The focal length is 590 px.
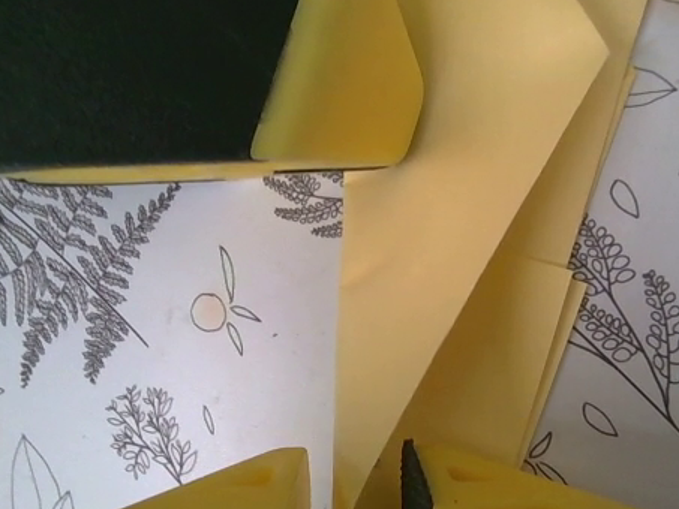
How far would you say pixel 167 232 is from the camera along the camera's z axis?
12.7cm

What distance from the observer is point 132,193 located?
13.2cm

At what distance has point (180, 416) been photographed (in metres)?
0.120

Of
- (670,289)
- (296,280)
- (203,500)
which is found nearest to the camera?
(203,500)

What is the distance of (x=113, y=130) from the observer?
63mm

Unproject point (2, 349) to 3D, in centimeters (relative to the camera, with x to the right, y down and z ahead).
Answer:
(-8.0, 2.3, 13.9)

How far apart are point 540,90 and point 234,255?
6.7cm

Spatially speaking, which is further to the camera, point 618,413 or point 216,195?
point 216,195

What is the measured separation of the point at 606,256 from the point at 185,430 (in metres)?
0.087

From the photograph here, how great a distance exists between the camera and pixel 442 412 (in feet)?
0.333

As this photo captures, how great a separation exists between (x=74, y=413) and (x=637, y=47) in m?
0.135

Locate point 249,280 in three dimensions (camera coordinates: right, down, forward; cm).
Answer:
(-1.8, 0.5, 11.9)

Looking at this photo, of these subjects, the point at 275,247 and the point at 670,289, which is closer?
the point at 670,289

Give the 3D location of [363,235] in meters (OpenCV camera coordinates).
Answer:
(0.005, -0.004, 0.111)

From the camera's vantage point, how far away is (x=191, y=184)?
5.00 inches

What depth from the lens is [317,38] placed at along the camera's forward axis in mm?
70

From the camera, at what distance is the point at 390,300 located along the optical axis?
0.107 m

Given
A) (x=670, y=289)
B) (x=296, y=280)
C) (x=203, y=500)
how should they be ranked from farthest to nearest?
(x=296, y=280), (x=670, y=289), (x=203, y=500)

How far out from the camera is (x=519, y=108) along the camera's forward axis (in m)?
0.102

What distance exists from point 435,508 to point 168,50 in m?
0.061

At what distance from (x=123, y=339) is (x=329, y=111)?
79mm
